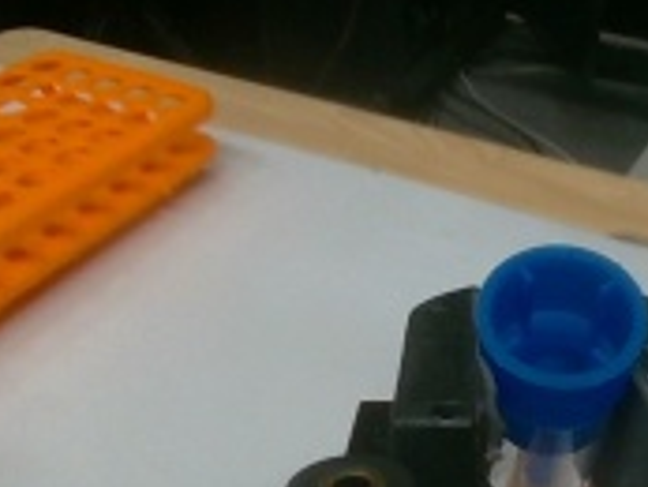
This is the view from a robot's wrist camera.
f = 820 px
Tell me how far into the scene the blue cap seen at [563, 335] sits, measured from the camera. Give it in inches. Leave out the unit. 3.6
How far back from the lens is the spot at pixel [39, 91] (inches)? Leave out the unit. 19.0
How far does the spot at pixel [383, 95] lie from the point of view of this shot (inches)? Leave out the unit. 69.5
